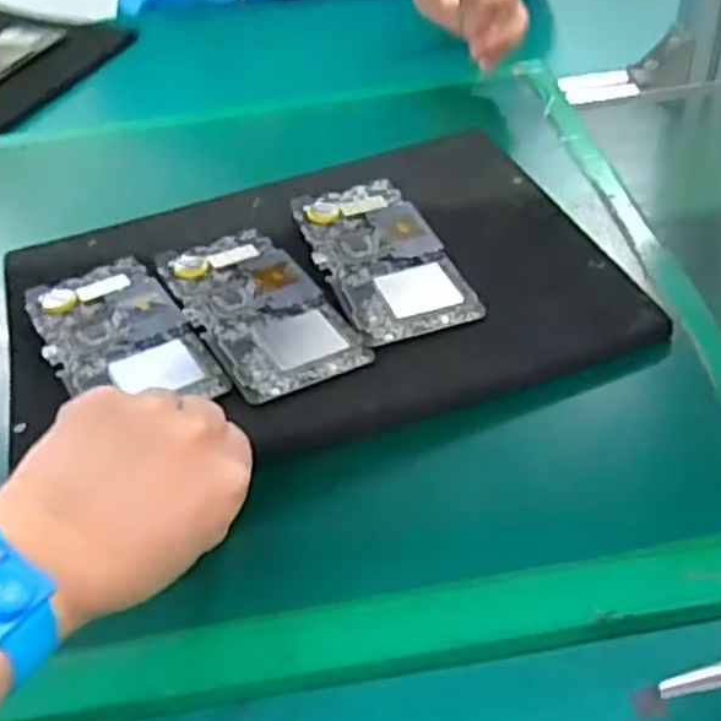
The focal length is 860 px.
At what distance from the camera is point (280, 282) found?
0.505 metres

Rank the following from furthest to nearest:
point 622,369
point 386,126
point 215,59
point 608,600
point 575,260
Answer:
point 215,59, point 386,126, point 575,260, point 622,369, point 608,600

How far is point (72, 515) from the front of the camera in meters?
0.312

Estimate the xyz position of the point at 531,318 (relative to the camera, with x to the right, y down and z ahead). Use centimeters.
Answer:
(9.5, -2.3, 47.5)

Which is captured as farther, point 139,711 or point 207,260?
point 207,260

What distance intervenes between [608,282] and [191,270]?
0.246 m

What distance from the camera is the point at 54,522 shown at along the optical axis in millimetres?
310

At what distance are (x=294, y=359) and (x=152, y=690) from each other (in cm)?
17.4

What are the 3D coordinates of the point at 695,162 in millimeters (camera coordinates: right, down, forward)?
(291, -172, 738)

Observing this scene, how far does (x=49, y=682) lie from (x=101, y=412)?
4.59 inches

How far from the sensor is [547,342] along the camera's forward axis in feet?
1.522

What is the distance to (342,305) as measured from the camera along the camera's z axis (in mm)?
484

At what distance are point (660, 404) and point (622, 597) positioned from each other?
11.2 centimetres

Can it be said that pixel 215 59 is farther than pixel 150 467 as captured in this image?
Yes

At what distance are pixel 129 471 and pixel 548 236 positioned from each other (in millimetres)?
311

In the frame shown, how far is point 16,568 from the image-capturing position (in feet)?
0.932

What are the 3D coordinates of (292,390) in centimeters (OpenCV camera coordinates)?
(-3.5, 1.5, 43.9)

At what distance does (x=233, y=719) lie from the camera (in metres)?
0.367

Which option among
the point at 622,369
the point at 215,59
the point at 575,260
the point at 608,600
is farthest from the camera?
the point at 215,59

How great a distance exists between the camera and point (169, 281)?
0.513 meters

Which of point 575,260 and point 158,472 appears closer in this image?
point 158,472

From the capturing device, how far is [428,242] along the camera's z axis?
0.522 m

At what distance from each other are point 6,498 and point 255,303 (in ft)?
0.680
